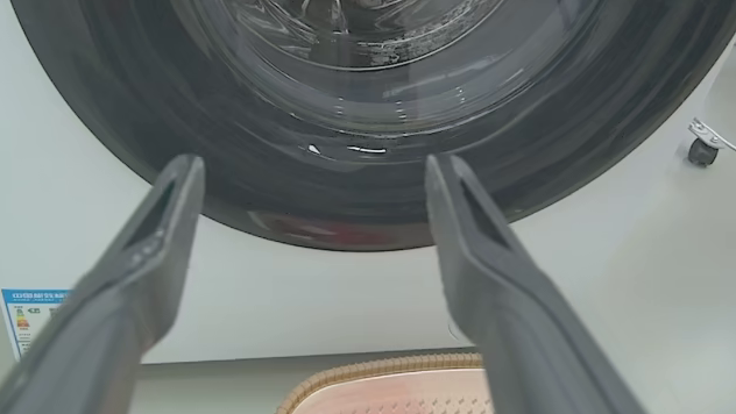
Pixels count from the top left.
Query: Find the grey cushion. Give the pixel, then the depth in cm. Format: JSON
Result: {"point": null, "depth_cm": null}
